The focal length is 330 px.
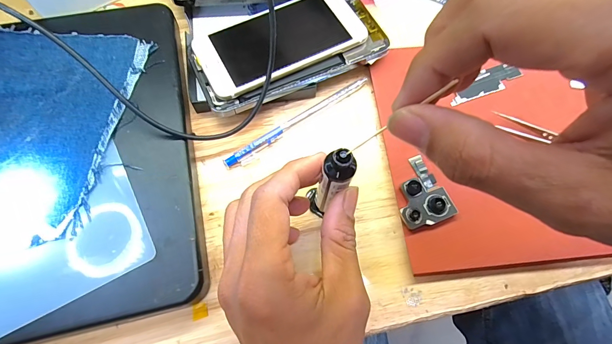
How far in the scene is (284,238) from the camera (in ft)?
0.516

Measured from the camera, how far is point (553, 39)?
8.5 cm

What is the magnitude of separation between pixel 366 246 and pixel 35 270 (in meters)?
0.215

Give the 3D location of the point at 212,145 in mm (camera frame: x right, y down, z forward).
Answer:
(-75, -21, 263)

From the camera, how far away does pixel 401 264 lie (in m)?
0.236

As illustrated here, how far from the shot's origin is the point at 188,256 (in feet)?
0.698

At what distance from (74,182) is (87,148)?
0.026 metres

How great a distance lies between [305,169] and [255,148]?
92 millimetres

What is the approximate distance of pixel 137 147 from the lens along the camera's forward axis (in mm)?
238

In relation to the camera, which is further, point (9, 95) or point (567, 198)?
point (9, 95)

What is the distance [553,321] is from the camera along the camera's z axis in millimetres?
363

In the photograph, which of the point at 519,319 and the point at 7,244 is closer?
the point at 7,244

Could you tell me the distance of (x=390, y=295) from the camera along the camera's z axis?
0.227 m

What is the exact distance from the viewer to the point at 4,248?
205mm

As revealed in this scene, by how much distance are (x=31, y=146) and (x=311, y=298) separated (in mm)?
223

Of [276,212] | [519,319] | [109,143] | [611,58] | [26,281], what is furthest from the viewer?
[519,319]

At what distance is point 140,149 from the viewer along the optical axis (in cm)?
23.8

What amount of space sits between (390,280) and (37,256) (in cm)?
23.0

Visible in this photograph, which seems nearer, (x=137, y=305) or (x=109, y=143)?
(x=137, y=305)

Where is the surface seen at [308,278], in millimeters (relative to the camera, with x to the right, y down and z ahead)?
(1, 53, 164)

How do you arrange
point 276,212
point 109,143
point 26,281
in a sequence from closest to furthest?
1. point 276,212
2. point 26,281
3. point 109,143

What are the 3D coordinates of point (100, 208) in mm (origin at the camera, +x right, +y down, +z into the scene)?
(-185, 33, 296)

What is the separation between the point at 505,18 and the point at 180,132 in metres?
0.212
